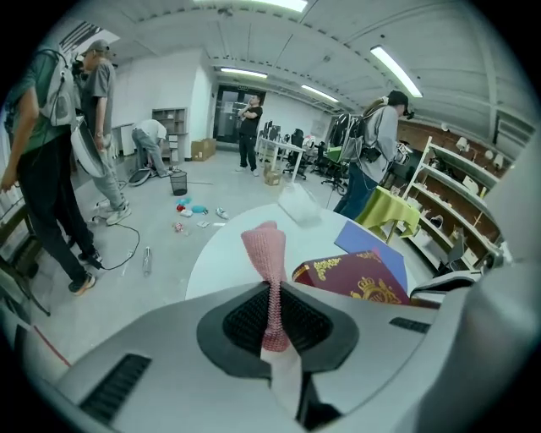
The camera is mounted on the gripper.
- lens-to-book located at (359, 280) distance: 0.144 meters
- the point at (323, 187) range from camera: 3.072 meters
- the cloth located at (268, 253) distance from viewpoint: 0.114 meters
